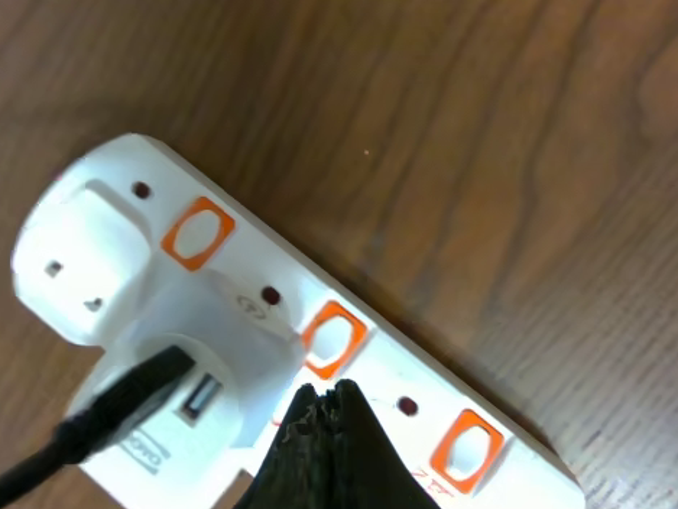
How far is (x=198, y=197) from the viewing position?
0.152 meters

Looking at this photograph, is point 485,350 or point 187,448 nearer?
point 187,448

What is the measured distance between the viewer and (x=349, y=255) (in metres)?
0.169

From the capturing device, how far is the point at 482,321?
0.545ft

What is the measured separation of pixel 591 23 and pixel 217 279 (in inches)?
5.62

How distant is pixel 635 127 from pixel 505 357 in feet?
0.282

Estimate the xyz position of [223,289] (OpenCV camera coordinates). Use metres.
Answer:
(-0.031, 0.010, 0.125)

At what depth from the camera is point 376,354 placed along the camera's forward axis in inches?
5.89

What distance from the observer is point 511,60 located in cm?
15.8

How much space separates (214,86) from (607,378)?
0.171m

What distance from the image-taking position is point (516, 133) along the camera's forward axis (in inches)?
6.28

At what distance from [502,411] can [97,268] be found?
0.146 metres

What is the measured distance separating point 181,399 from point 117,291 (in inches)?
1.99

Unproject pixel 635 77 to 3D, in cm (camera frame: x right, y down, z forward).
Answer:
(9.4, -5.7, 15.4)

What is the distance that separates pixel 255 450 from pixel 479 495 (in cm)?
7.2

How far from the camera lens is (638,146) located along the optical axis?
0.156 metres

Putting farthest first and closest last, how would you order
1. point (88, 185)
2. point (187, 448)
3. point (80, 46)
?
1. point (80, 46)
2. point (88, 185)
3. point (187, 448)

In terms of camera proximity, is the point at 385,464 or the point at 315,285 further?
the point at 315,285

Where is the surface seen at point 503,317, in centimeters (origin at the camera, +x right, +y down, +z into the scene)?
(5.7, 2.2, 16.5)

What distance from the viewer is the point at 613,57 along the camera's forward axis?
0.506 ft

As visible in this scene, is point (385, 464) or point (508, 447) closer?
point (385, 464)

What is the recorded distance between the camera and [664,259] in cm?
15.8

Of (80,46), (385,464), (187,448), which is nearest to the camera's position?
(385,464)
